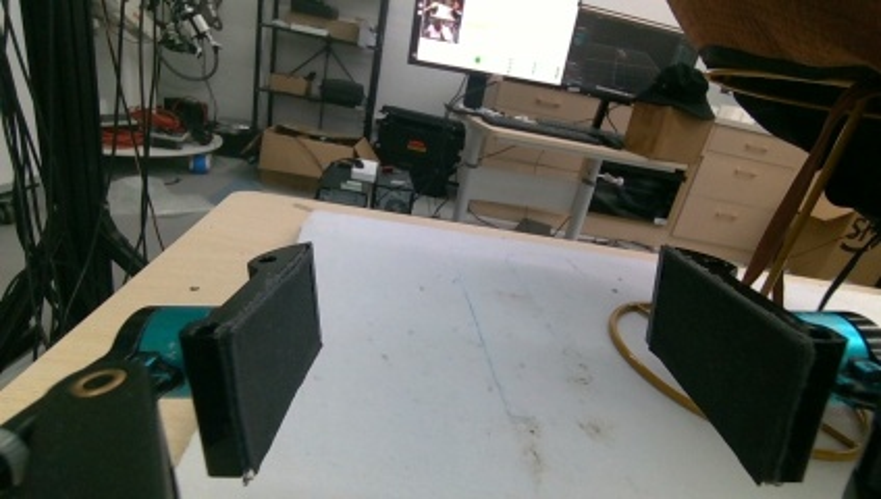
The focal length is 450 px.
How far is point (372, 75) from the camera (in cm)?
297.0
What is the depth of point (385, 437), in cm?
19.2
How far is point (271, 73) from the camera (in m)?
2.993
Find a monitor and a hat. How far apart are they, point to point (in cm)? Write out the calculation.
Monitor: at (481, 38), depth ≈ 169.1 cm
Hat: at (680, 86), depth ≈ 159.4 cm
Difference across the image ≈ 73.4 cm
Depth difference = 169.1 − 159.4 = 9.7 cm
Total distance = √(difference across the image² + depth difference²) = √(73.4² + 9.7²) = 74.0 cm
